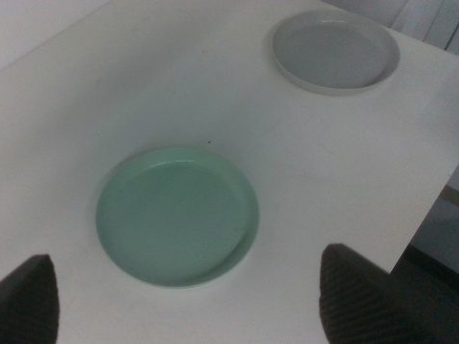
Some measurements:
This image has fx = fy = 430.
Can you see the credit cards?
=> No.
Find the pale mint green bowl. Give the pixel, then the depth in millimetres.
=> (178, 217), 515 millimeters
